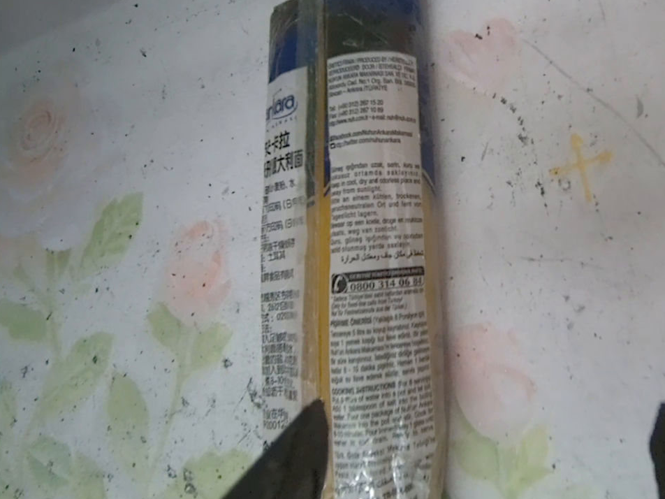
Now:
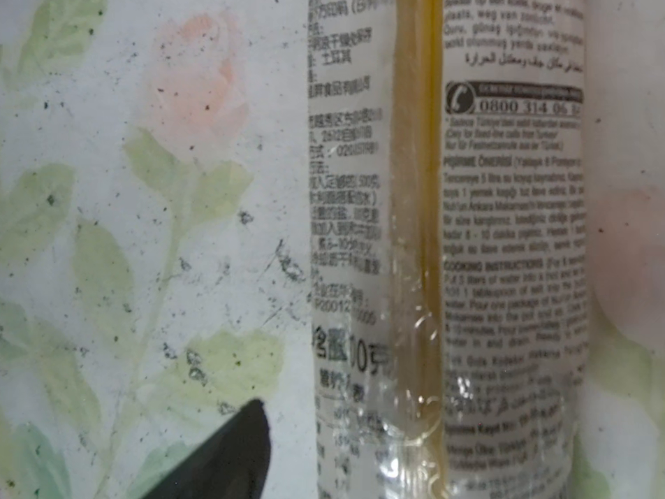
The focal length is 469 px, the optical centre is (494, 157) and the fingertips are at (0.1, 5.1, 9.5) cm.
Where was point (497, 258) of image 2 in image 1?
[364, 384]
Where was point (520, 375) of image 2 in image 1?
[382, 463]
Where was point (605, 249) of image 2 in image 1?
[462, 369]
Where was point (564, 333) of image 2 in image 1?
[412, 431]
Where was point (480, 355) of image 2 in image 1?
[355, 451]
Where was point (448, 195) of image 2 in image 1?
[333, 345]
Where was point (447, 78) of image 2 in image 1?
[332, 271]
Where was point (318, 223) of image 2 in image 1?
[265, 367]
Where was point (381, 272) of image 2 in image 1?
[297, 399]
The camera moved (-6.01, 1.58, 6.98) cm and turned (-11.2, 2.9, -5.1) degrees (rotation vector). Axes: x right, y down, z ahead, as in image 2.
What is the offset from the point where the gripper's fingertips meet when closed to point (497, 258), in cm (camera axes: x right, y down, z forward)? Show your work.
Same point in image 1: (364, 384)
Lens distortion: small
Corrected for the turn = (364, 384) rotated by (11.2, -2.9, 5.1) degrees = (333, 270)
Shift in x = 333 - 497 = -164 px
Pixels from centre = 333 - 494 = -161 px
Depth = (focal length * move right - pixels from centre * move ahead) / shift = (469 * (-6.01) - (-161) * 6.98) / (-164) = (-2818.69 - (-1123.78)) / (-164) = -1694.91 / (-164) = 10.3 cm
Right of the camera = (x - centre x) * depth / focal length = (497 - 494) * 10.3 / 469 = 0.1 cm
Down from the camera = (y - centre y) * depth / focal length = (258 - 157) * 10.3 / 469 = 2.2 cm
Offset = (right, down, depth) - fingertips = (0.1, 2.2, 10.3) - (0.1, 5.1, 9.5) = (0.0, -2.9, 0.8) cm
Between the fingers? no
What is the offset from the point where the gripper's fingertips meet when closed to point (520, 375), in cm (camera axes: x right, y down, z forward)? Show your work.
Same point in image 1: (382, 463)
Lens distortion: small
Corrected for the turn = (382, 463) rotated by (11.2, -2.9, 5.1) degrees = (348, 338)
Shift in x = 348 - 520 = -172 px
Pixels from centre = 348 - 494 = -146 px
Depth = (focal length * move right - pixels from centre * move ahead) / shift = (469 * (-6.01) - (-146) * 6.98) / (-172) = (-2818.69 - (-1019.08)) / (-172) = -1799.61 / (-172) = 10.5 cm
Right of the camera ≈ 0.6 cm
Down from the camera ≈ 4.5 cm
Offset = (right, down, depth) - fingertips = (0.6, 4.5, 10.5) - (0.1, 5.1, 9.5) = (0.5, -0.6, 1.0) cm
Between the fingers? maybe
